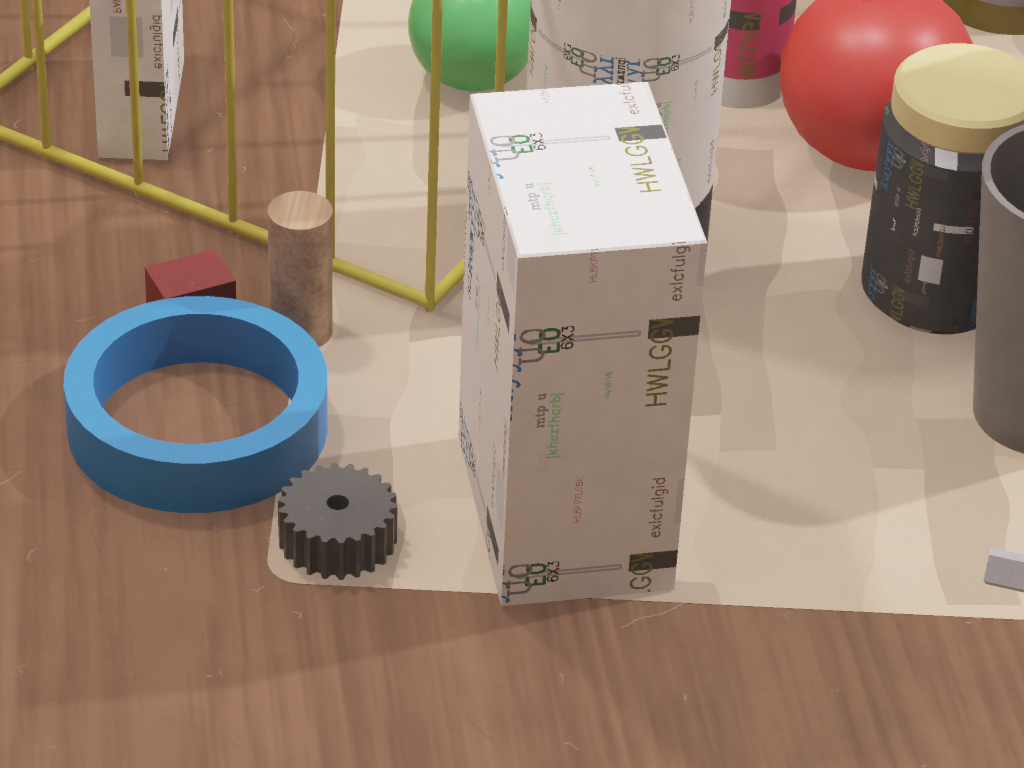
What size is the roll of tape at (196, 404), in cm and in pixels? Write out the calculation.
Real size ≈ 9.6 cm
Opposite edges: (65, 404), (327, 404)
Size in pixels = 327 - 65 = 262 px
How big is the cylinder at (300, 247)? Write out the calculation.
Real size ≈ 5.3 cm
Opposite edges: (300, 191), (300, 326)
Size in pixels = 326 - 191 = 135 px
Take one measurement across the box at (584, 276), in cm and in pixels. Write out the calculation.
Real size ≈ 18.1 cm
Opposite edges: (573, 598), (591, 86)
Size in pixels = √((591 - 573)² + (598 - 86)²) = 512 px
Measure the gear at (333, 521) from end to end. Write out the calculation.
Real size ≈ 4.2 cm
Opposite edges: (278, 521), (396, 521)
Size in pixels = 396 - 278 = 118 px
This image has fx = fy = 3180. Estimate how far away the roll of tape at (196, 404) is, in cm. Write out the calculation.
Depth = focal length · real size / size in pixels = 3180 · 9.6 / 262 = 116.5 cm
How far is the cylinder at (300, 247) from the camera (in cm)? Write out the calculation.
Depth = focal length · real size / size in pixels = 3180 · 5.3 / 135 = 124.8 cm
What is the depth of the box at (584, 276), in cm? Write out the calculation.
Depth = focal length · real size / size in pixels = 3180 · 18.1 / 512 = 112.4 cm
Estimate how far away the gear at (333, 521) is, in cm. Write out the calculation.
Depth = focal length · real size / size in pixels = 3180 · 4.2 / 118 = 113.2 cm
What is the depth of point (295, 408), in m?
1.169
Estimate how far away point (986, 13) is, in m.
1.420
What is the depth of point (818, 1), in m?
1.319
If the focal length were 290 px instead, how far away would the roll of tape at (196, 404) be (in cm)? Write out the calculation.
Depth = focal length · real size / size in pixels = 290 · 9.6 / 262 = 10.6 cm
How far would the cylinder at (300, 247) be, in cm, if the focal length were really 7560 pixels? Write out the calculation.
Depth = focal length · real size / size in pixels = 7560 · 5.3 / 135 = 296.8 cm
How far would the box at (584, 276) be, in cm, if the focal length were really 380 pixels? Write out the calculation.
Depth = focal length · real size / size in pixels = 380 · 18.1 / 512 = 13.4 cm
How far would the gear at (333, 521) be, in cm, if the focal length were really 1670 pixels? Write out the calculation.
Depth = focal length · real size / size in pixels = 1670 · 4.2 / 118 = 59.4 cm
